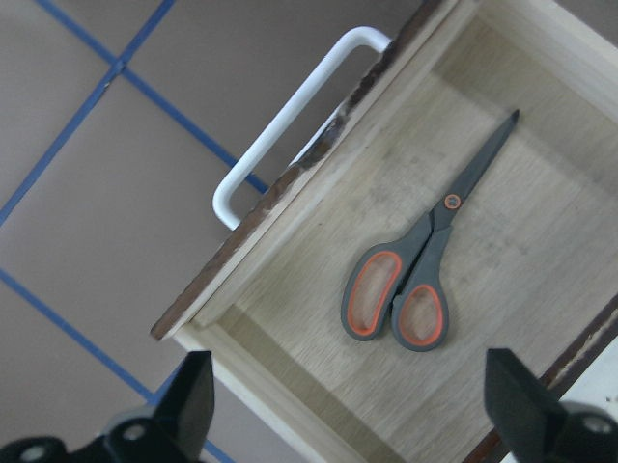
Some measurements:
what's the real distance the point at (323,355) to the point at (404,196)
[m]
About 0.133 m.

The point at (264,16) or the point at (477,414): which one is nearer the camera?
The point at (477,414).

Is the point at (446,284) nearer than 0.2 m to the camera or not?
No.

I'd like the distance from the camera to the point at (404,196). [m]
About 0.330 m.

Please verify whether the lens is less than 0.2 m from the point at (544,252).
No.

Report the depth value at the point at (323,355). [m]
About 0.335 m.

